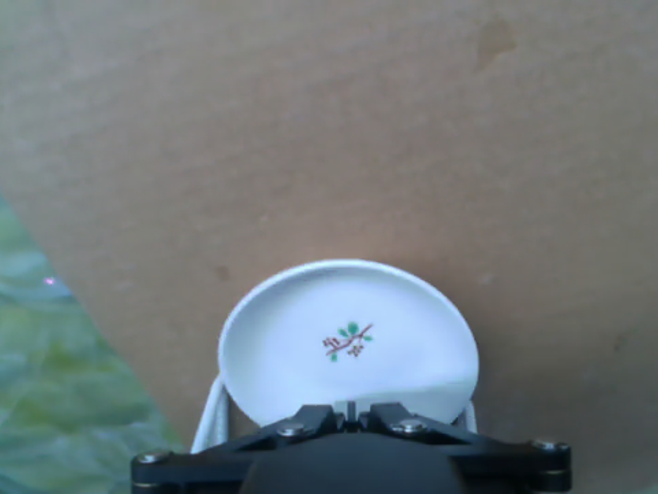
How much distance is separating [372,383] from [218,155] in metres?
0.10

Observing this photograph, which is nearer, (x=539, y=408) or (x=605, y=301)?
(x=605, y=301)

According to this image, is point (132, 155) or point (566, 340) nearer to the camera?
point (132, 155)

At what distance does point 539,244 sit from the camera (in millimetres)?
228

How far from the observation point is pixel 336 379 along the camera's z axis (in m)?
0.24

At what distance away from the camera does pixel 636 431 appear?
0.28 meters

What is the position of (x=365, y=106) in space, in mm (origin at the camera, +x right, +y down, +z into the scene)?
(12, -46, 203)

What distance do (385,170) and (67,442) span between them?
225 millimetres

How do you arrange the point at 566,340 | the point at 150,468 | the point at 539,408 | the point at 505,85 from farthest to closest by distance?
the point at 539,408
the point at 566,340
the point at 505,85
the point at 150,468

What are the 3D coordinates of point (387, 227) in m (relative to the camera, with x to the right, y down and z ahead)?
(0.022, -0.007, 0.229)

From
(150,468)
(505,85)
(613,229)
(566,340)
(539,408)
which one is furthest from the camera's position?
(539,408)

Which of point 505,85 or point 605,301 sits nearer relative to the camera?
point 505,85

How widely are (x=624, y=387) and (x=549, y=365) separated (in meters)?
0.04

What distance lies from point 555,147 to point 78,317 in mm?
207

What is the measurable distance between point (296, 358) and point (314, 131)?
8.4 cm

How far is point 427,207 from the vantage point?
0.22 meters

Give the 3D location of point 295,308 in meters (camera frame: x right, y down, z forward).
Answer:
(-0.012, 0.021, 0.218)

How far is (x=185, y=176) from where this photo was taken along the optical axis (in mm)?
225

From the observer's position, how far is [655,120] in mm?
197

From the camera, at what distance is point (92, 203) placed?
236mm

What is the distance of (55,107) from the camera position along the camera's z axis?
0.21m

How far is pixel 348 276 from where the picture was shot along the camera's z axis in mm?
207
